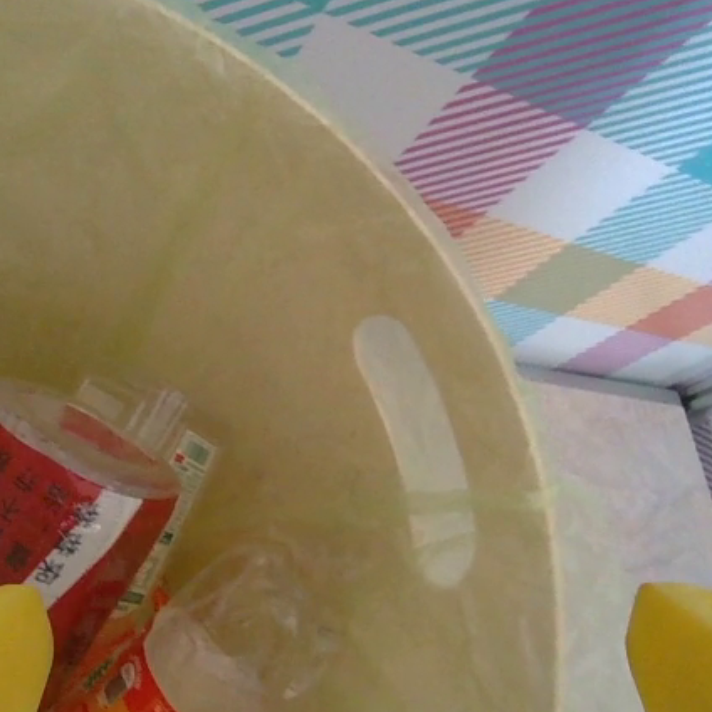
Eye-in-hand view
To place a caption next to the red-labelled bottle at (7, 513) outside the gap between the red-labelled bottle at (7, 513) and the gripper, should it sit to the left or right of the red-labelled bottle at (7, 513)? left
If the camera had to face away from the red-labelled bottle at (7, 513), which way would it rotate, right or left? right
